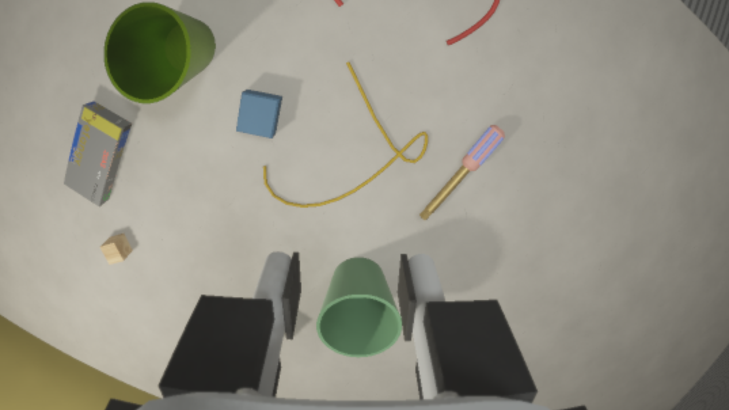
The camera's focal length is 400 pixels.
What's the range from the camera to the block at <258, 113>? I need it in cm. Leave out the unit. 31.6
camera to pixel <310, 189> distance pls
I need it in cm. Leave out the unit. 36.6
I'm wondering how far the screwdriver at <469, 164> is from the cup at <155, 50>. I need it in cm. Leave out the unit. 28.8
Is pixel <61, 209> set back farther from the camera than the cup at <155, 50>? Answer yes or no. yes
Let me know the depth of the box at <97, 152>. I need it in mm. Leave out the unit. 322
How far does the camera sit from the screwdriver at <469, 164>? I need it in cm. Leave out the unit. 34.2
